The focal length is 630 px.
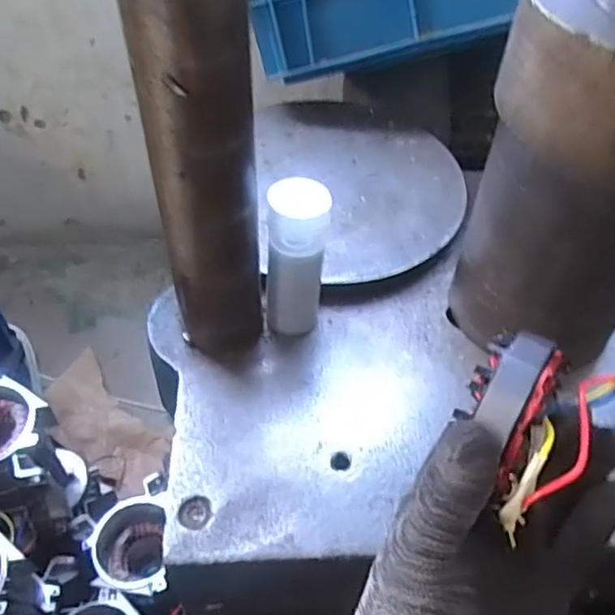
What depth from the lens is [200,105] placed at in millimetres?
325

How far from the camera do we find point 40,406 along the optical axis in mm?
652

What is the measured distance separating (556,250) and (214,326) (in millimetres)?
247

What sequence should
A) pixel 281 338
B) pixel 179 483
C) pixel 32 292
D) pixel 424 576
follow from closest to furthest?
1. pixel 424 576
2. pixel 179 483
3. pixel 281 338
4. pixel 32 292

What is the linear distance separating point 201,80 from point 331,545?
283mm

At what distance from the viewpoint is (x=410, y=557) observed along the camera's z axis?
25.4 centimetres

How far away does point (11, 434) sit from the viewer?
631 mm

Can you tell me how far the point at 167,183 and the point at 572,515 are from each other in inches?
11.16

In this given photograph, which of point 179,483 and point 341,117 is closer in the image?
point 179,483

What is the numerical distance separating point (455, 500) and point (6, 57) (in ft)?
3.15

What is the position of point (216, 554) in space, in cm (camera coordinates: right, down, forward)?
(-5.7, 15.4, 39.0)

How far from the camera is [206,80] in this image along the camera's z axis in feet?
1.05

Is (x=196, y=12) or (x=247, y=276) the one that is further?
(x=247, y=276)

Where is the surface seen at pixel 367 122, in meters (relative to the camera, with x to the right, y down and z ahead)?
(0.063, -0.195, 0.664)

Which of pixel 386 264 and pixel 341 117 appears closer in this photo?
pixel 386 264

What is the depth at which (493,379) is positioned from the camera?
26.5 centimetres

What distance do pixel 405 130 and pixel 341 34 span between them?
0.376 ft

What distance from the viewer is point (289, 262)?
1.465 feet

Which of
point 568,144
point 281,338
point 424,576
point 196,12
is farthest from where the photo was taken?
point 281,338

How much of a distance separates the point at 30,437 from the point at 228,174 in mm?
399

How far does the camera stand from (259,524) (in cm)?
40.3

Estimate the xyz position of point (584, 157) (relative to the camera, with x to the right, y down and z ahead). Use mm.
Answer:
(152, -82, 343)

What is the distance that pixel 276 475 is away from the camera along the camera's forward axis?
0.42 metres
